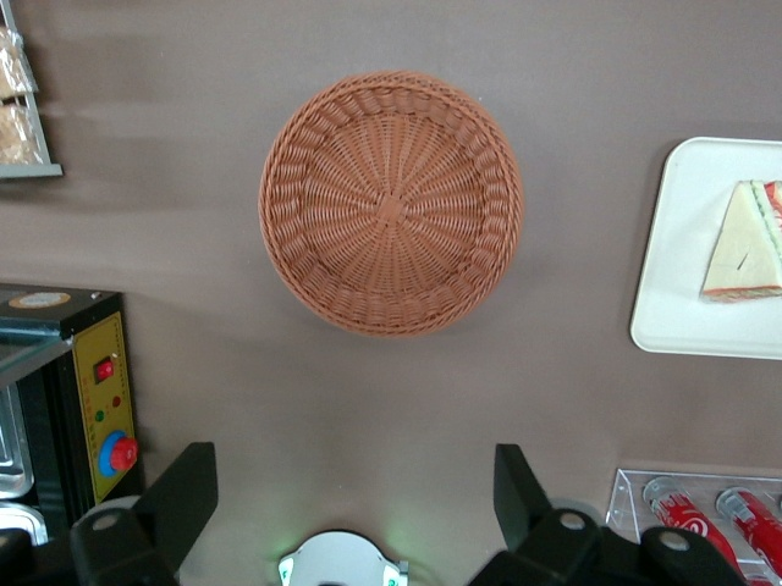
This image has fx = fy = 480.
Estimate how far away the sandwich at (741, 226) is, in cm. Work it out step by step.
Real size: about 14.8 cm
Opposite edges: (741, 182), (741, 300)
Size in the image = 300 - 182 = 118 px
Distance from the camera = focal length * real size / size in the image = 480 * 14.8 / 118 = 60.2 cm
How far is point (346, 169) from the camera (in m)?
0.556
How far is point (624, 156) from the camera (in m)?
0.552
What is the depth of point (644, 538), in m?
0.098
